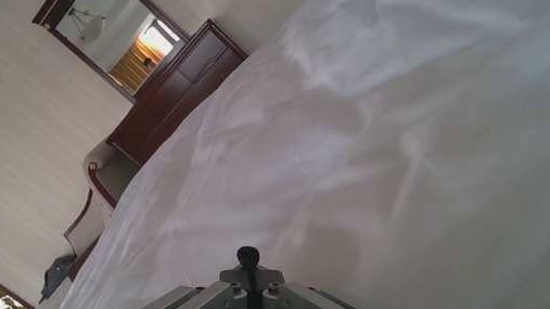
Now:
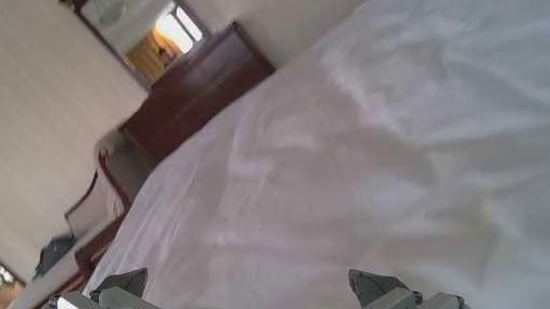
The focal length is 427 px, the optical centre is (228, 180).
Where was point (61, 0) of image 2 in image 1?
[34, 20]
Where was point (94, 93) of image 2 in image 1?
[79, 109]
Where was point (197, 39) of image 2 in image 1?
[176, 43]
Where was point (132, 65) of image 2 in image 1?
[118, 79]
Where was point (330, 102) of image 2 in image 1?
[280, 74]
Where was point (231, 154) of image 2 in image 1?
[195, 145]
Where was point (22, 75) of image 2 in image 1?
[5, 99]
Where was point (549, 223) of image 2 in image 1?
[458, 143]
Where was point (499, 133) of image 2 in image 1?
[422, 64]
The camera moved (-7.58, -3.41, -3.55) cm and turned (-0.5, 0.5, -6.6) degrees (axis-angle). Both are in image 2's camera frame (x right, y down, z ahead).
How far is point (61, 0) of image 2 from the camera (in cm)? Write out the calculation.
Match in image 1: (34, 20)
Lens distortion: small
Corrected for the turn = (34, 20) rotated by (0.5, -0.5, 6.6) degrees = (49, -7)
Parallax in x = 49 - 61 = -12 px
Pixels from centre = 49 - 228 = -179 px
Depth = (focal length * move right - pixels from centre * move ahead) / parallax = (427 * (-7.58) - (-179) * (-3.55)) / (-12) = (-3236.66 - 635.45) / (-12) = -3872.11 / (-12) = 322.7 cm
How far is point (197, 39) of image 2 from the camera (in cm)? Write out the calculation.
Match in image 1: (176, 43)
Lens distortion: small
Corrected for the turn = (176, 43) rotated by (0.5, -0.5, 6.6) degrees = (188, 33)
Parallax in x = 188 - 197 = -9 px, too small to triangulate
Estimated depth ≈ 331.8 cm
